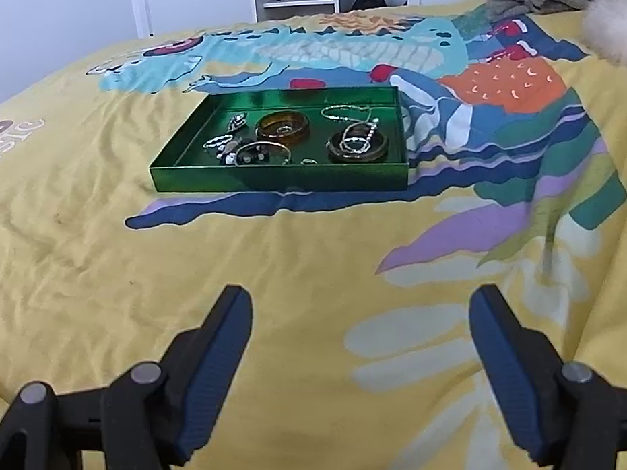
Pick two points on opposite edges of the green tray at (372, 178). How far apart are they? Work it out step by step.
Real span ≈ 31.8 cm
Opposite edges: (165, 145), (404, 137)
Apparent span = √((404 - 165)² + (145 - 137)²) = 239 px
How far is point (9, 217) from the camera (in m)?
0.403
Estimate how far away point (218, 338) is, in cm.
8.7
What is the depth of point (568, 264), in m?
0.302
